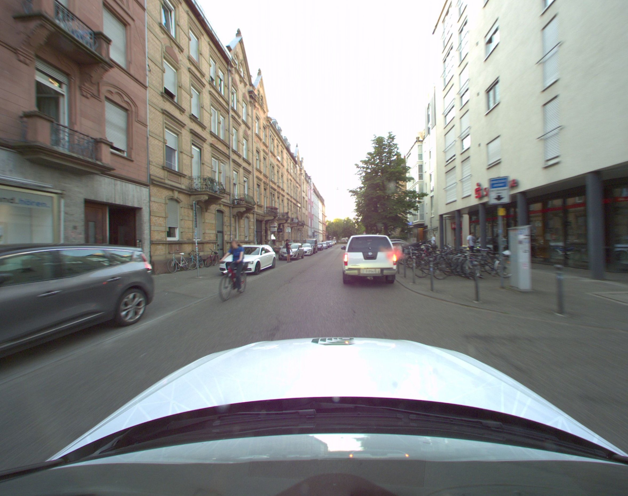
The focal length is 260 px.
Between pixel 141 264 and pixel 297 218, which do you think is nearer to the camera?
pixel 141 264

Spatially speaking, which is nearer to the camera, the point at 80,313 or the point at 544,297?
the point at 80,313

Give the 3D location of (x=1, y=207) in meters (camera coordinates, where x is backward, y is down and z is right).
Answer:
(-7.91, -1.16, -8.85)

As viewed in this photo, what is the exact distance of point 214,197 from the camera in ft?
54.9

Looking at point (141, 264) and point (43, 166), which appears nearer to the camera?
point (141, 264)

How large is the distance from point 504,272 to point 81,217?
14.6 metres

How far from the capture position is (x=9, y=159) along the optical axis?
738 centimetres

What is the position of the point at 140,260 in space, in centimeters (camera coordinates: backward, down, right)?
(-590, 26, -375)

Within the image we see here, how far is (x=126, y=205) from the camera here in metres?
11.0

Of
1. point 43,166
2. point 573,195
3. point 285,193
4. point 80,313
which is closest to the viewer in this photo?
point 80,313

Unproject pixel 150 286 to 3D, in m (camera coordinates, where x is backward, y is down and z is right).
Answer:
(-5.87, 0.81, -3.52)

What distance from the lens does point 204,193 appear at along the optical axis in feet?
49.2

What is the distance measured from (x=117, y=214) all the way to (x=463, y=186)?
18.5 metres

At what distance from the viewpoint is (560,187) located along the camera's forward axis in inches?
392

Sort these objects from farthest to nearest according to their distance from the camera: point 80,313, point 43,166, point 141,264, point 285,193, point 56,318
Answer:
point 285,193 → point 43,166 → point 141,264 → point 80,313 → point 56,318

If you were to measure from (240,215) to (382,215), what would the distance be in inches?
552

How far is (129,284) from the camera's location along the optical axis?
5.34m

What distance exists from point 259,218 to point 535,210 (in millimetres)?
22516

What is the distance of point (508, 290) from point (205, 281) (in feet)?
34.7

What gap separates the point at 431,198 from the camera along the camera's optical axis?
97.8 feet

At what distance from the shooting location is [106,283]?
4906mm

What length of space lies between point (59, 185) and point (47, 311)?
22.3ft

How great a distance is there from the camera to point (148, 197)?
40.1 ft
